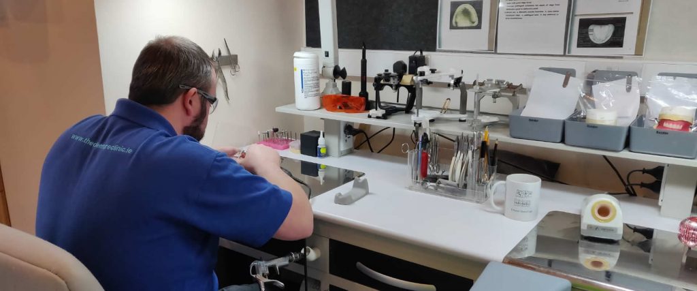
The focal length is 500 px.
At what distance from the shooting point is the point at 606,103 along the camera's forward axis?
1495 mm

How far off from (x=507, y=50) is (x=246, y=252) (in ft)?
3.83

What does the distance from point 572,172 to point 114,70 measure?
1.67m

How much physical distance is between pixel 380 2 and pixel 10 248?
1.62 metres

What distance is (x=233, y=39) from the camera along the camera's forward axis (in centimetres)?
206

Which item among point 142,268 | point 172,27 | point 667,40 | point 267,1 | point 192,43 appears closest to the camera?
point 142,268

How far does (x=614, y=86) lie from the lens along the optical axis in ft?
4.92

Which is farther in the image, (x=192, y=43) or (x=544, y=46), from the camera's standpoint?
(x=544, y=46)

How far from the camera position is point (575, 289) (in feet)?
3.53

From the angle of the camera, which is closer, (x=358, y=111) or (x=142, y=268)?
(x=142, y=268)

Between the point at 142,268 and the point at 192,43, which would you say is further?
the point at 192,43

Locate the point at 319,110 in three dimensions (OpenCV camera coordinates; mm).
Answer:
(-117, -144, 2008)

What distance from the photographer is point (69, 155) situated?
116 cm

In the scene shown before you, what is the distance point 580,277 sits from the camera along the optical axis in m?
1.07

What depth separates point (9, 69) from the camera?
2.06 metres

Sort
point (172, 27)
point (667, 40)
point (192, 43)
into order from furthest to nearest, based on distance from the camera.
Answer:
1. point (172, 27)
2. point (667, 40)
3. point (192, 43)

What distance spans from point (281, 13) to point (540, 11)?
112 cm

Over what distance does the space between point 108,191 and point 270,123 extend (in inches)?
51.4

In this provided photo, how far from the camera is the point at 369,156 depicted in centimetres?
207

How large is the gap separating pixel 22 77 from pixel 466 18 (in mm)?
1805

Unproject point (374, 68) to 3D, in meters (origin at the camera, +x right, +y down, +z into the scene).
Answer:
(0.11, -0.33, 2.13)

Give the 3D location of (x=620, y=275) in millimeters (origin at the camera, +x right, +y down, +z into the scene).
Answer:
(594, 284, 1081)

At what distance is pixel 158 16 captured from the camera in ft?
5.89
